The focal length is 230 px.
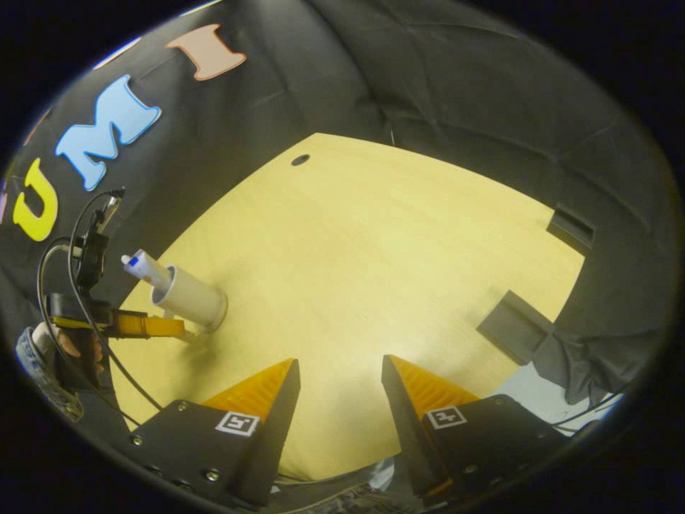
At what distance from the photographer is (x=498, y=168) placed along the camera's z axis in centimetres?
39.0

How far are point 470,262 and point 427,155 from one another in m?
0.514

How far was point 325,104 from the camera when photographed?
54.0 cm

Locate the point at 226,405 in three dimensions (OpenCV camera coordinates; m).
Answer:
(-0.051, 0.075, 0.072)

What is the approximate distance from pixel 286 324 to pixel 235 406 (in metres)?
0.168

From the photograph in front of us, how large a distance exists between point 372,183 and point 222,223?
0.350m

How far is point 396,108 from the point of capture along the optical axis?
1.660 ft

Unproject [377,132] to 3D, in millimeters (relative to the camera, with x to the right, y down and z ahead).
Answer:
(117, -458, 637)

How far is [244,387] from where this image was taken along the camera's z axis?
92 millimetres

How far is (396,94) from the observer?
18.00 inches

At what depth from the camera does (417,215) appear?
0.260 metres

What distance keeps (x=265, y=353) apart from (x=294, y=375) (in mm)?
122

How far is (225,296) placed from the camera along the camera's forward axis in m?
0.310

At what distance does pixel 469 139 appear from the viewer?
402mm

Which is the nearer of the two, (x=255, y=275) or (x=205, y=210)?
(x=255, y=275)

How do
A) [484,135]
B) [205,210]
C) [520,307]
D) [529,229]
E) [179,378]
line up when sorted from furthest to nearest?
[205,210]
[484,135]
[179,378]
[529,229]
[520,307]

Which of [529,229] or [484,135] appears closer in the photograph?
[529,229]

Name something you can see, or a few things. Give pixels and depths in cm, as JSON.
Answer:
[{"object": "light wooden bench", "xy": [369, 243], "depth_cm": 26.4}]
